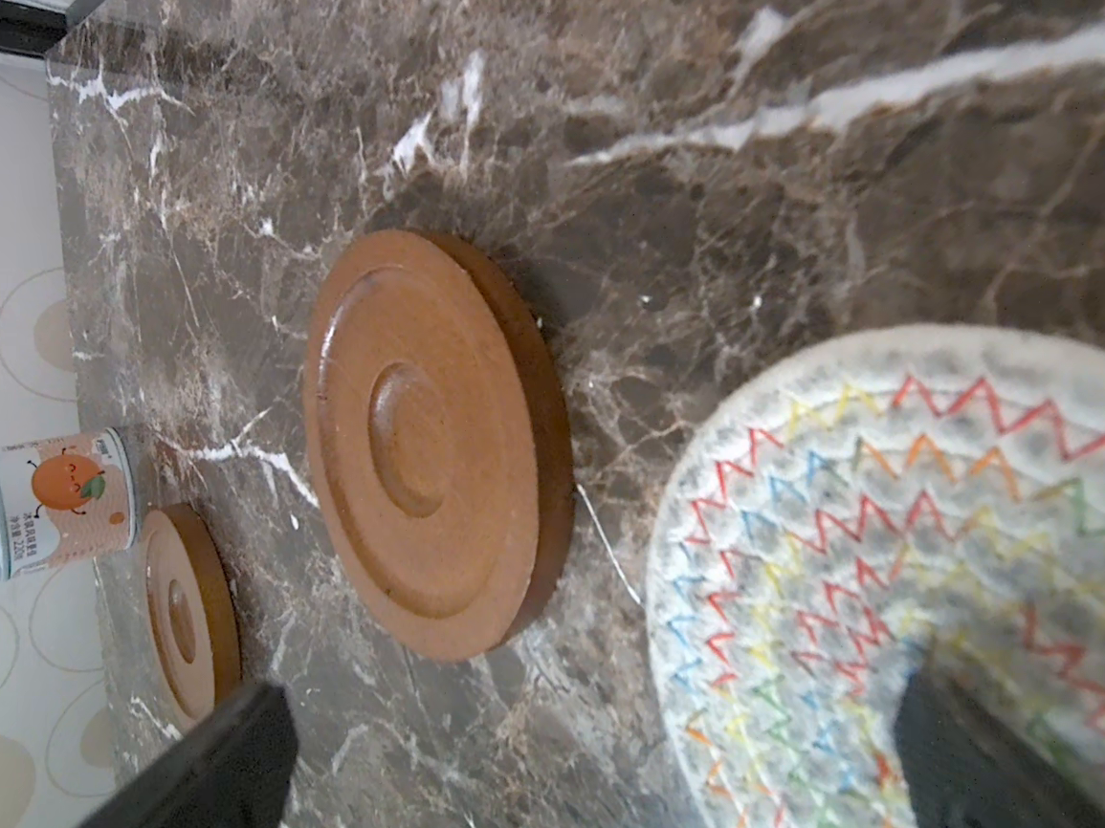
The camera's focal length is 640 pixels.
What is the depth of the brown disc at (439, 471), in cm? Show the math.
True size ≈ 10.3 cm
Opposite edges: (424, 234), (452, 659)
Apparent size = √((452 − 424)² + (659 − 234)²) = 426 px
Distance = focal length × true size / apparent size = 640 × 10.3 / 426 = 15.5 cm
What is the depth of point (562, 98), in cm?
14.0
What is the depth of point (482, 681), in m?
0.179
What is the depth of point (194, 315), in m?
0.300
